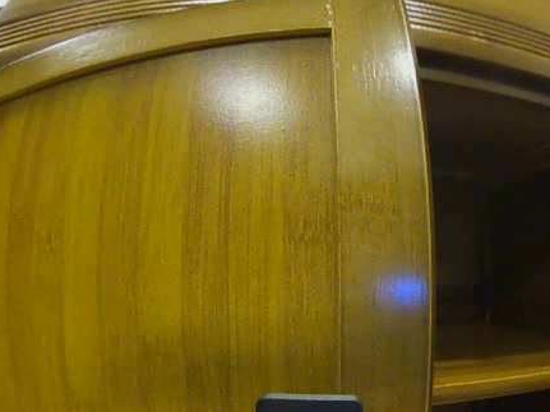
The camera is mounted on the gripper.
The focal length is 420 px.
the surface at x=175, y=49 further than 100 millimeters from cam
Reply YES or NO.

YES

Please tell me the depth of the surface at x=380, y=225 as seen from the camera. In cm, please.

15.1 centimeters.

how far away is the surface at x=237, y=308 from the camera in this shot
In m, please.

It's roughly 0.155 meters from the lens.

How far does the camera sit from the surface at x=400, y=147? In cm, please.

The camera is 15.8 centimeters from the surface at x=400, y=147.

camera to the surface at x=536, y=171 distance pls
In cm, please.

Somewhere near 43.8 centimeters.

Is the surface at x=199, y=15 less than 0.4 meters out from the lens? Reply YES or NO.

YES

